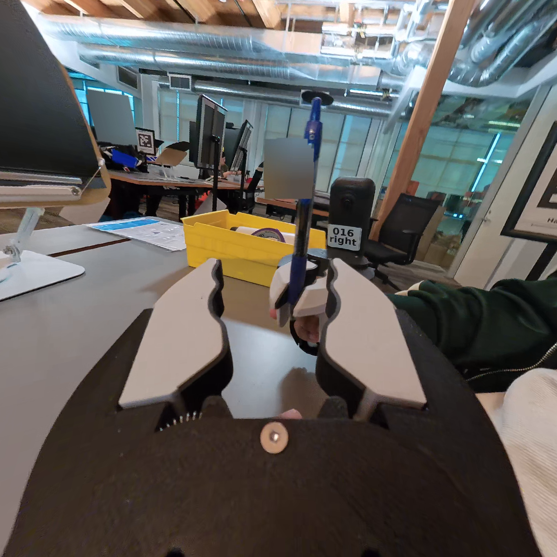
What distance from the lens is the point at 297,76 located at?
14.520 ft

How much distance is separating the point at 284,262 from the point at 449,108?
5.910 metres

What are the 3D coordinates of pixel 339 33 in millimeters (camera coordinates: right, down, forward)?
(897, -3617, 3450)

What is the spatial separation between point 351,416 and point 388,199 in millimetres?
2984

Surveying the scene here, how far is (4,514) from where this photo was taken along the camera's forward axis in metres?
0.137

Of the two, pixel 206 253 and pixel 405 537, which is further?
pixel 206 253

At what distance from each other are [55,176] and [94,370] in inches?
15.64

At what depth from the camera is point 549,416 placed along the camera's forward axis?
7.95 inches

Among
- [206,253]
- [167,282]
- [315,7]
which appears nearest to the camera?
[167,282]

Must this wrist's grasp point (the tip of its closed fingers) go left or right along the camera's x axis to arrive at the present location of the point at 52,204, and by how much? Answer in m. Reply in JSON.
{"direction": "left", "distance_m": 0.310}

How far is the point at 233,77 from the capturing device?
16.041ft

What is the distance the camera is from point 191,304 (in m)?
0.093

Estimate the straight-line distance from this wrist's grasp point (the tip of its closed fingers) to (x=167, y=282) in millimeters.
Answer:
351

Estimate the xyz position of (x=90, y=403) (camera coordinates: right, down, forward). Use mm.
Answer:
(-49, 32, 60)

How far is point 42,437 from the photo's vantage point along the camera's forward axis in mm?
175

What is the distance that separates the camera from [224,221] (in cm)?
64.6

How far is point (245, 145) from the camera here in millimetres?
1640

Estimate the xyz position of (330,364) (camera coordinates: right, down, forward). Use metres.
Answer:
(0.016, 0.026, 0.070)

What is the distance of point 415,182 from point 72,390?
5.723 metres

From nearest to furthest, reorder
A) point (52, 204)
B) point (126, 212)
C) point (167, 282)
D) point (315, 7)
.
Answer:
1. point (52, 204)
2. point (167, 282)
3. point (126, 212)
4. point (315, 7)

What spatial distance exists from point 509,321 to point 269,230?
1.397 ft

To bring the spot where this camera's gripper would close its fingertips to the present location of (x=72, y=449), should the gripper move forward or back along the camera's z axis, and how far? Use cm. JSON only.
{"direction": "back", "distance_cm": 9.3}

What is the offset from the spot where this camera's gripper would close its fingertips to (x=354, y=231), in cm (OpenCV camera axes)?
(8.7, -4.3, 11.9)

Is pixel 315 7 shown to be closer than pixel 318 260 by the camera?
No

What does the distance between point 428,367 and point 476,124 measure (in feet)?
20.734

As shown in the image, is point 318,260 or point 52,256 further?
point 52,256

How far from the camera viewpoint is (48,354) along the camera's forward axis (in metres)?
0.244
